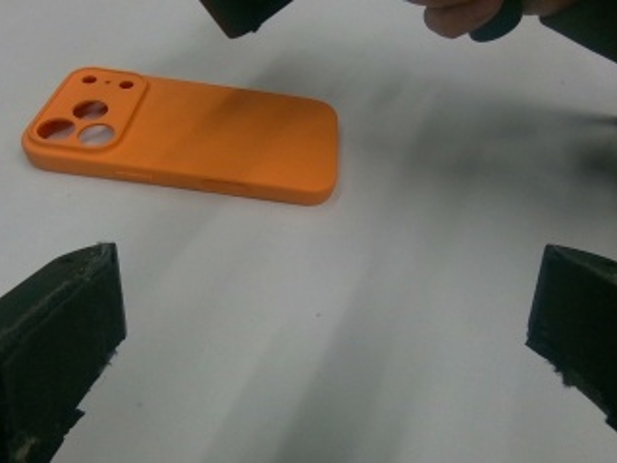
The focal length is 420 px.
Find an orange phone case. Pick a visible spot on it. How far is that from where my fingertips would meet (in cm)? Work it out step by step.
Where the fingertips would meet: pixel (324, 259), depth ≈ 11.4 cm
Orange phone case: pixel (184, 136), depth ≈ 21.0 cm
Ahead = object depth - fingertip depth = 21.0 - 11.4 = 9.6 cm
Right of the fingertips ≈ -6.2 cm
Down from the fingertips ≈ -5.6 cm
Total distance = √(ahead² + right² + down²) = √(9.6² + (-6.2)² + (-5.6)²) = 12.7 cm
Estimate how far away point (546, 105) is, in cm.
29.0
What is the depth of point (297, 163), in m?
0.208
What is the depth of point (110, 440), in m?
0.134
